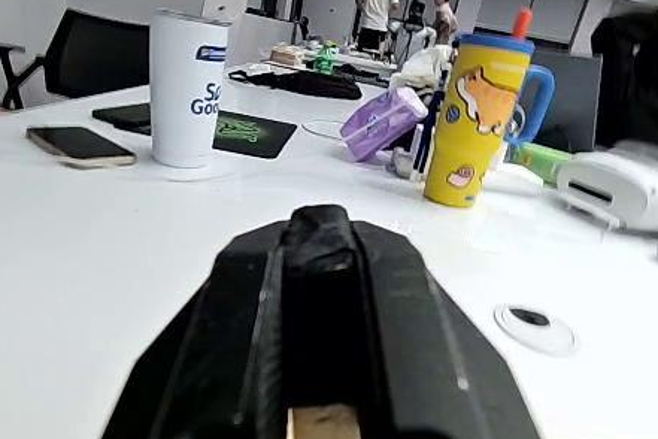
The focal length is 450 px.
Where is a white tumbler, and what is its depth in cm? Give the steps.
Pixel: (188, 45)
Opposite edges: (150, 86), (219, 94)
Apparent size = √((219 - 150)² + (94 - 86)²) = 69 px
True size ≈ 7.7 cm
Depth = focal length · true size / apparent size = 450 · 7.7 / 69 = 50.2 cm
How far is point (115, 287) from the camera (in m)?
0.285
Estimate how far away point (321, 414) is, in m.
0.079
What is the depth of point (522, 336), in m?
0.315
